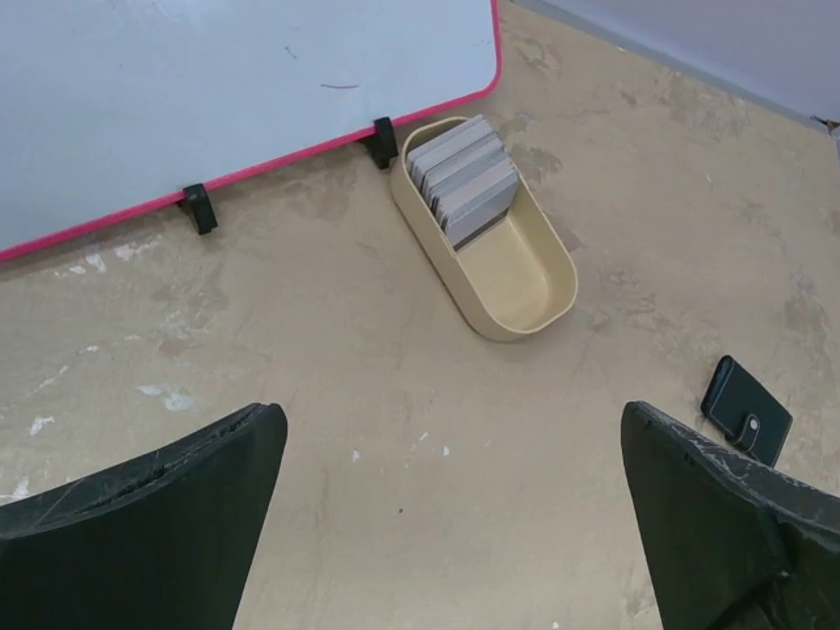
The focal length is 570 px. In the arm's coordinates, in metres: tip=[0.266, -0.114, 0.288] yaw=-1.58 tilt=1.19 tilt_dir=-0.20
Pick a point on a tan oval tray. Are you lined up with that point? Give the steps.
Tan oval tray: pixel (507, 276)
Where the gripper would land if lowered vertically: (289, 471)
Offset right in the picture ≈ 0.167 m
Offset up in the picture ≈ 0.173 m
Picture right, in the arm's axes = (cos(yaw), sin(yaw)) = (cos(-1.58), sin(-1.58)) = (-0.009, -1.000)
Picture up, in the arm's axes = (-sin(yaw), cos(yaw)) = (1.000, -0.009)
Move = offset right × picture right + offset up × picture up = 0.167 × (-0.009, -1.000) + 0.173 × (1.000, -0.009) = (0.171, -0.169) m
Target = tip + move = (0.266, -0.114) + (0.171, -0.169) = (0.437, -0.283) m
Distance to move = √(0.171² + (-0.169)²) = 0.240 m
Lined up (within 0.02 m)? 0.240 ≥ 0.02, so no
